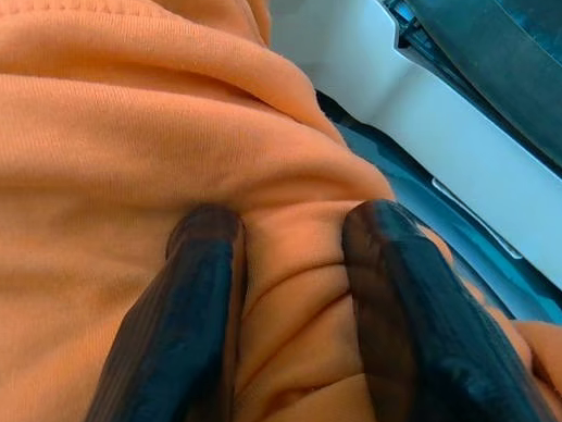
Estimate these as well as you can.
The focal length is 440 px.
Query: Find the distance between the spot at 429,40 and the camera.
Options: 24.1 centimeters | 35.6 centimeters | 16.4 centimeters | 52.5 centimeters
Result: 35.6 centimeters
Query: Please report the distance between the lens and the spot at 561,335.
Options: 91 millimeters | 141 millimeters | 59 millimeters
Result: 91 millimeters
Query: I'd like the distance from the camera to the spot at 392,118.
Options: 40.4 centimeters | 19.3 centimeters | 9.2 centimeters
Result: 40.4 centimeters
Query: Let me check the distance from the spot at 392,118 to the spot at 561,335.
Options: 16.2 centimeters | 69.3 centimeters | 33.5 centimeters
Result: 33.5 centimeters
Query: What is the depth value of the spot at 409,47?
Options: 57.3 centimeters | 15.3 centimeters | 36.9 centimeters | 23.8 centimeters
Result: 36.9 centimeters
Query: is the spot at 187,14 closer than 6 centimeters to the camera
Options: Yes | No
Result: No
